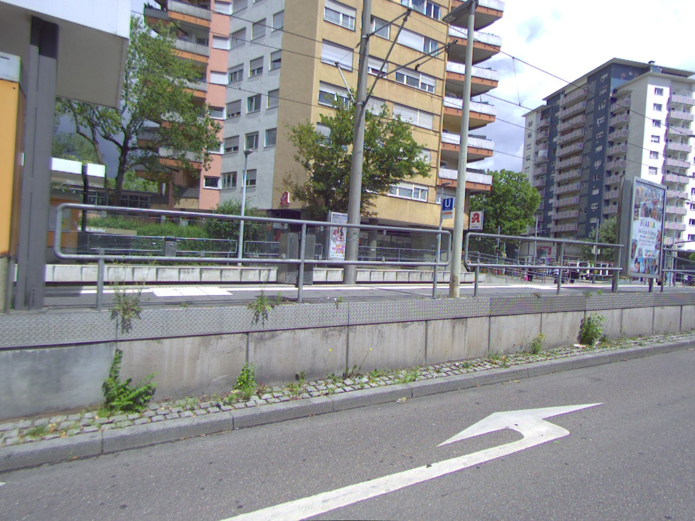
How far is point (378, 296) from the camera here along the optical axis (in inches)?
220

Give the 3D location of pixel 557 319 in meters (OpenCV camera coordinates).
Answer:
(3.52, 0.95, 7.15)

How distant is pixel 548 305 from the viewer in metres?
6.98

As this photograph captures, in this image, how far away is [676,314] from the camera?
931cm

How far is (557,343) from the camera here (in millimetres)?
7077

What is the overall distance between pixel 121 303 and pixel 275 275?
1627 mm

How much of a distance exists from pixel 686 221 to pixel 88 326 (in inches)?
3957

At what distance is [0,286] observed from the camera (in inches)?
139

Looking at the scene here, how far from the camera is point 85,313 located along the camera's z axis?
3.67m

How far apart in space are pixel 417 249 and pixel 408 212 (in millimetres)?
3814

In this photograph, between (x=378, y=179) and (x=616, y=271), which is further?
(x=378, y=179)

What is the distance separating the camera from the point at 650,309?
8.73m

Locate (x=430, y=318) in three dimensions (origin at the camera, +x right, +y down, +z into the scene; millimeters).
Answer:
(1099, 738, 5681)

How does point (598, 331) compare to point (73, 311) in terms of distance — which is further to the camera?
point (598, 331)

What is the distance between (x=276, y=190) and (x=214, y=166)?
25.5 feet

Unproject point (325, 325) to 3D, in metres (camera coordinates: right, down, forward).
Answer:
(-0.24, 0.71, 4.82)

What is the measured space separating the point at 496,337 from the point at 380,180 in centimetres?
2140

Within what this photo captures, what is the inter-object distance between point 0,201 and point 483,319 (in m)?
5.63

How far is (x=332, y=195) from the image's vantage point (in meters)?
26.3

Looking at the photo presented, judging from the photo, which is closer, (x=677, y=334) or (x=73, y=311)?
(x=73, y=311)

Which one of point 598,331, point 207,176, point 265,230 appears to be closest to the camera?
point 598,331

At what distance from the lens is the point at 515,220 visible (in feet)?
133

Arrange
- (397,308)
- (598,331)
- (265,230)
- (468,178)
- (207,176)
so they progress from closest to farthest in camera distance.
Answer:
(397,308) → (598,331) → (265,230) → (468,178) → (207,176)
